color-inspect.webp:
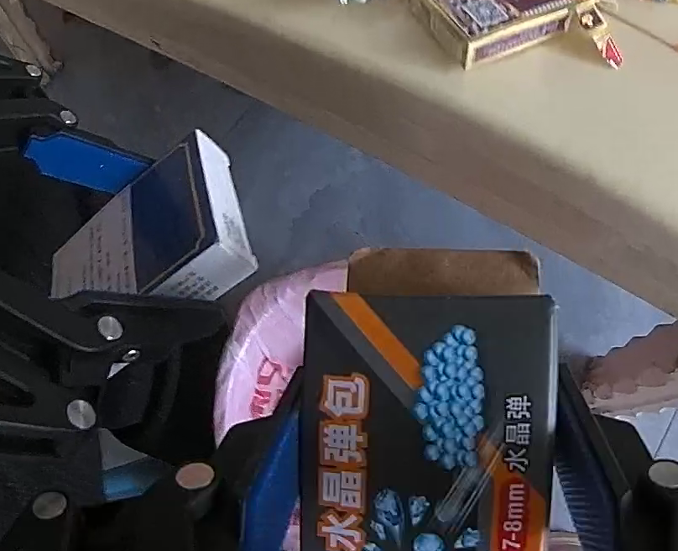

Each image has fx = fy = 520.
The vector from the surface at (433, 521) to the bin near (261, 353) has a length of 35 centimeters.
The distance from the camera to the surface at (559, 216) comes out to 26 centimeters.
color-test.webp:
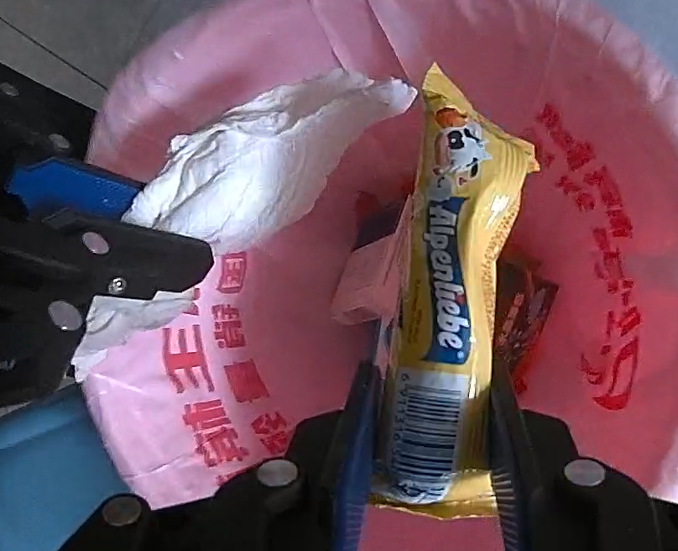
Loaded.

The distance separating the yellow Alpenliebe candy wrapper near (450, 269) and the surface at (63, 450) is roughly 30 centimeters.
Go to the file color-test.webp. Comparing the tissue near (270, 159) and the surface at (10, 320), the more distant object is the tissue near (270, 159).
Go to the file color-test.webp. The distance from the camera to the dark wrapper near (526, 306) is 34 centimeters.
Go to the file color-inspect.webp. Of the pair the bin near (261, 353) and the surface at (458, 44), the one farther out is the bin near (261, 353).
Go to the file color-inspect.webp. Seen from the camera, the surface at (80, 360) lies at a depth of 12 centimeters.
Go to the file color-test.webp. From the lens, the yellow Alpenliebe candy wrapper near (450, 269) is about 11 centimeters away.
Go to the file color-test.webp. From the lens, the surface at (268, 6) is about 18 centimeters away.
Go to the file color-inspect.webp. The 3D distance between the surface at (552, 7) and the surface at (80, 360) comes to 25 centimeters.
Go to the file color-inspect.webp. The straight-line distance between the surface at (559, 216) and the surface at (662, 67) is 11 centimeters.
